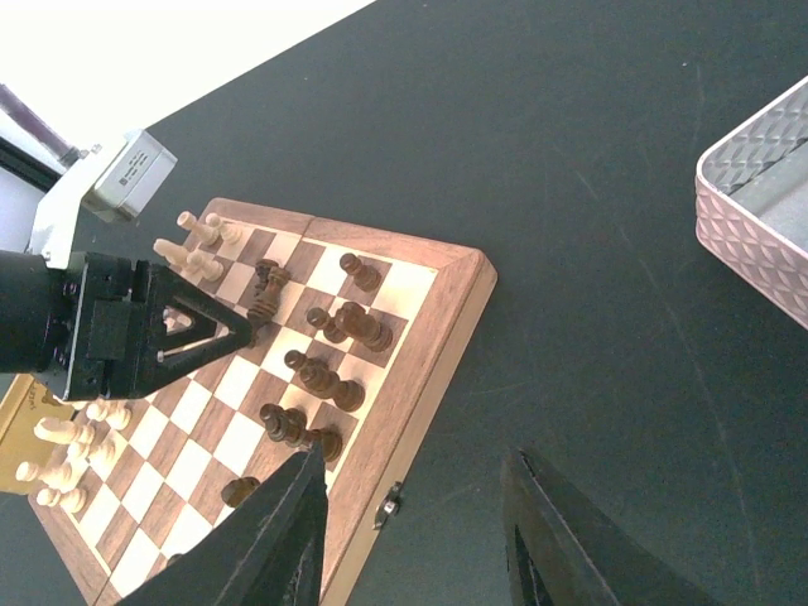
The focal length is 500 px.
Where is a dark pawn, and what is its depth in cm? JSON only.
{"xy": [318, 316], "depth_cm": 27.8}
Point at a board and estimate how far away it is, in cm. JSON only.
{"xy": [195, 436], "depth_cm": 32.1}
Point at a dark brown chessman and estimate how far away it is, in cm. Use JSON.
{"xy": [366, 277], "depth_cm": 29.5}
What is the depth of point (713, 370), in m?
0.216
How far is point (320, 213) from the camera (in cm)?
39.9
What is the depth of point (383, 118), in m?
0.414
